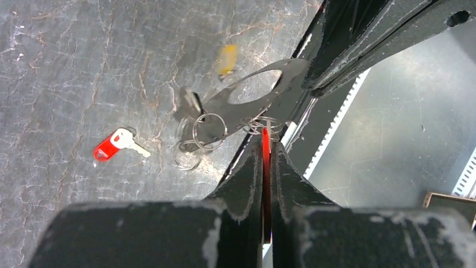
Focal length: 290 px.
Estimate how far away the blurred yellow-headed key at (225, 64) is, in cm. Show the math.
True size ≈ 4.6 cm
Edge pixels: (223, 76), (230, 44)
Size in the image = √((230 - 223)² + (76 - 44)²) = 33 px
Depth = focal length × true size / size in the image = 290 × 4.6 / 33 = 40.4 cm
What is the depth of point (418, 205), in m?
0.58
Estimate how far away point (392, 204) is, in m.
0.55
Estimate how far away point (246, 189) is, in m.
0.08
